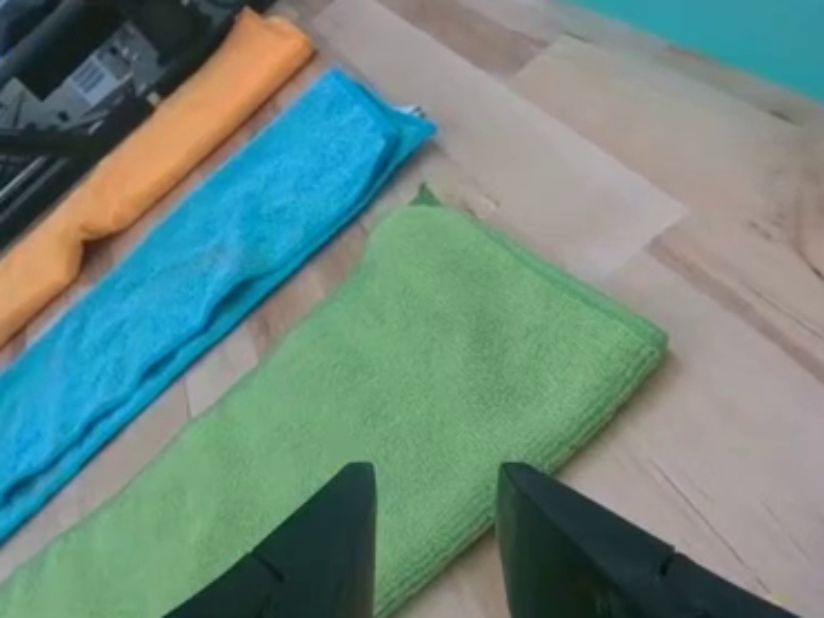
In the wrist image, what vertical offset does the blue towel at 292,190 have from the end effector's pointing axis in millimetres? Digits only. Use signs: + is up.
+2
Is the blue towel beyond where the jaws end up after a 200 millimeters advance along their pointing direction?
Yes.
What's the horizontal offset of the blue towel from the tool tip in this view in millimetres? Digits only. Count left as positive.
+55
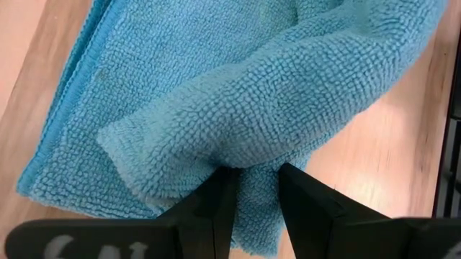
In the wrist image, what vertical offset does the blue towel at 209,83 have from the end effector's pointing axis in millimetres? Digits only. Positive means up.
+43
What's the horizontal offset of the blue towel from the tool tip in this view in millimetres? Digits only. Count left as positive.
+18
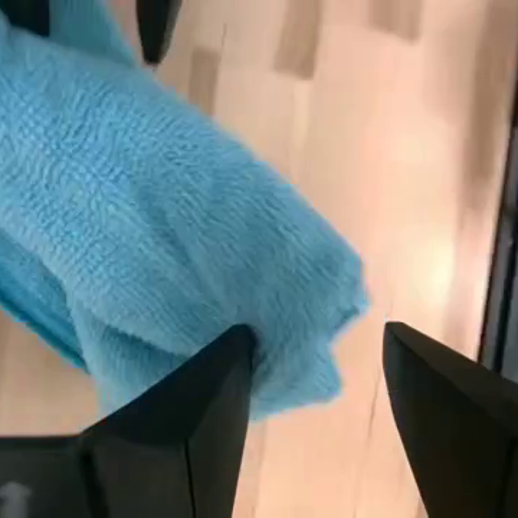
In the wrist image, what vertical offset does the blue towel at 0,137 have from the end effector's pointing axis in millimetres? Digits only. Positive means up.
+46
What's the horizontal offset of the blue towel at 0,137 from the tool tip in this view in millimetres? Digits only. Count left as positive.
+75
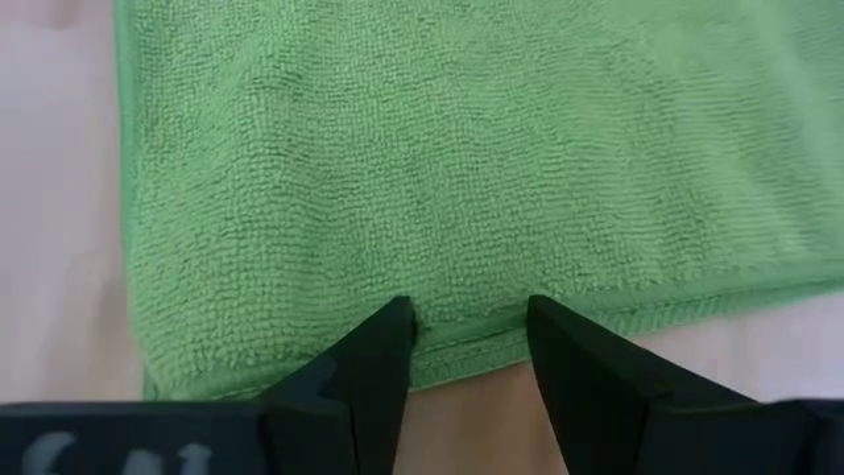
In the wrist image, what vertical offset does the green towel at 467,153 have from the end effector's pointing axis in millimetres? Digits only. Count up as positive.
+38
